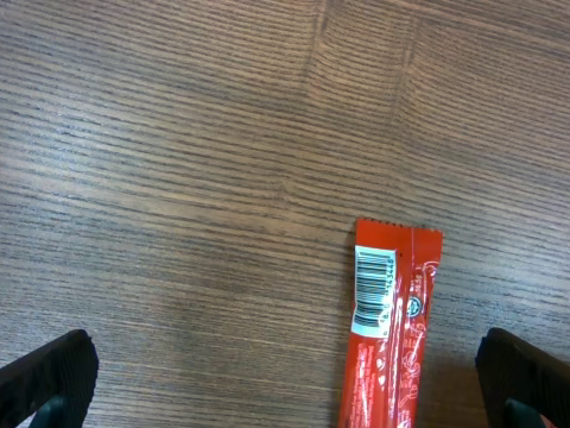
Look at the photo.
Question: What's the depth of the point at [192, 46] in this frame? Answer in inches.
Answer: The depth of the point at [192, 46] is 5.4 in.

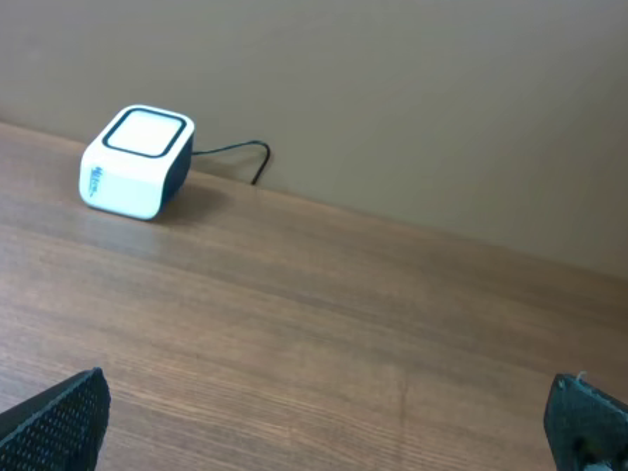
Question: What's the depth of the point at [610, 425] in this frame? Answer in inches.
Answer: The depth of the point at [610, 425] is 2.9 in.

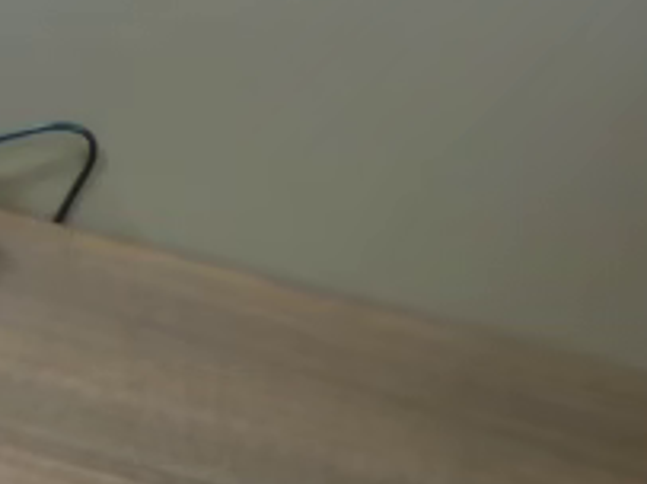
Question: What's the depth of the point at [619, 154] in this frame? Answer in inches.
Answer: The depth of the point at [619, 154] is 23.6 in.

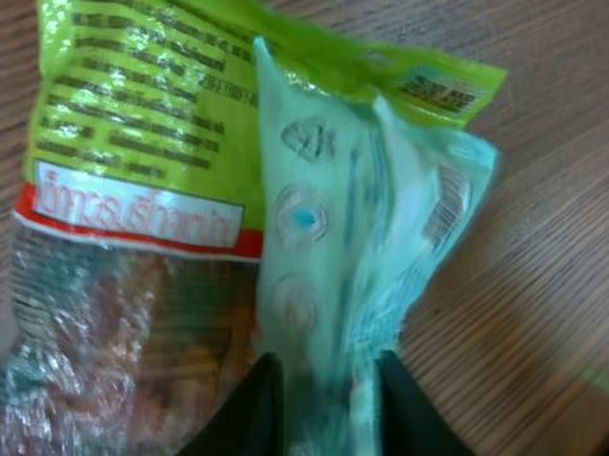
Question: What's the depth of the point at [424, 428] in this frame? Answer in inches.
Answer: The depth of the point at [424, 428] is 2.4 in.

